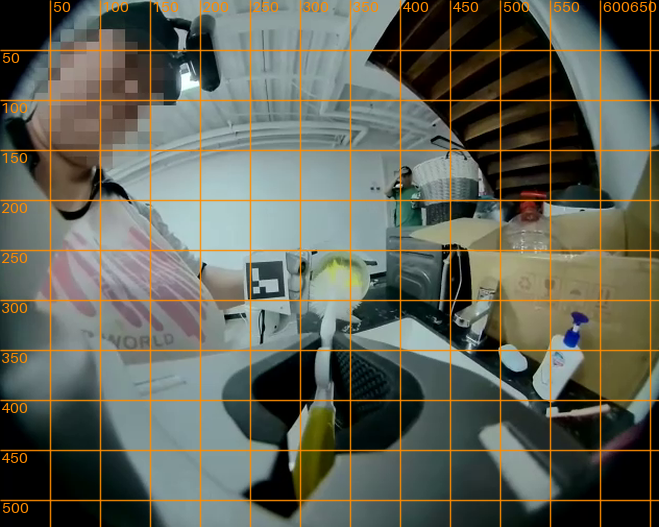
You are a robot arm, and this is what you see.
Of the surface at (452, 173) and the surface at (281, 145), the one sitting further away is the surface at (281, 145).
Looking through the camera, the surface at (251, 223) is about 6.5 feet away.
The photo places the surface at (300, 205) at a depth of 6.8 feet.
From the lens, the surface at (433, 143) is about 6.1 feet away.
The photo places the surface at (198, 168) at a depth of 5.5 feet.
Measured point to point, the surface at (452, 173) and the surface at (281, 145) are 7.1 feet apart.
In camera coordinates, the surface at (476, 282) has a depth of 1.1 feet.
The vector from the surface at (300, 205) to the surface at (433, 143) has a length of 7.9 feet.
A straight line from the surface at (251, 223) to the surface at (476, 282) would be 7.5 feet long.
